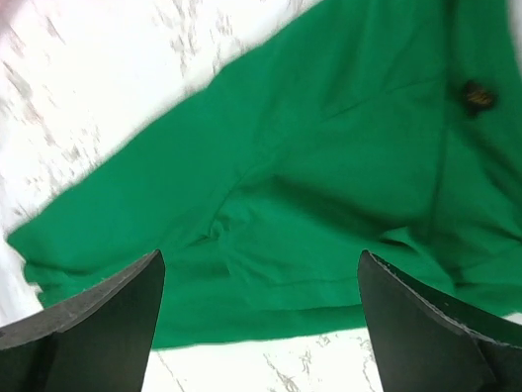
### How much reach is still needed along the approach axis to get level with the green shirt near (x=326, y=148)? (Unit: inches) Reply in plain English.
Along the tool axis, the green shirt near (x=326, y=148) sits beyond the tool tip by 4.2 inches.

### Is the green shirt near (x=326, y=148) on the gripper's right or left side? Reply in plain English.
Horizontally, the green shirt near (x=326, y=148) is offset from the gripper to the right.

